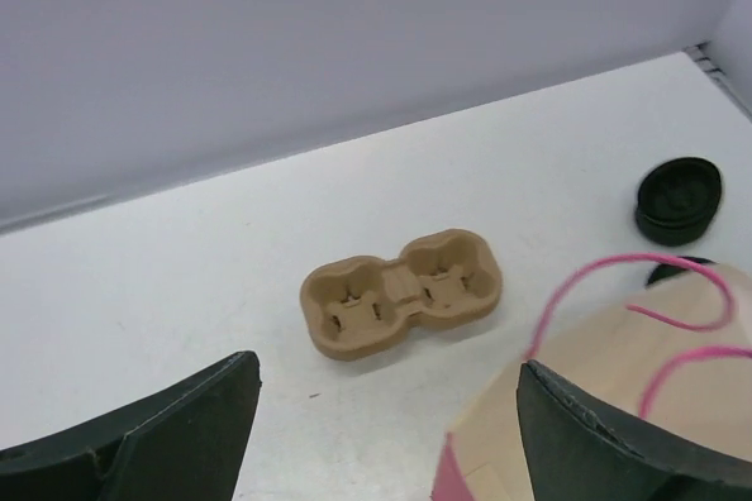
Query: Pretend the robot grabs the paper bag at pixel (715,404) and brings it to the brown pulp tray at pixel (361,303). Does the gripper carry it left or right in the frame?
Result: Left.
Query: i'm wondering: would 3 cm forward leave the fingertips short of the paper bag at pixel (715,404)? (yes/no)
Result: Yes.
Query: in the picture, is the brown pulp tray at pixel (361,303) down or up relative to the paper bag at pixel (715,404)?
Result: Up.
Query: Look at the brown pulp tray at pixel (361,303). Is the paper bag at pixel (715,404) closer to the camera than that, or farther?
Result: Closer.
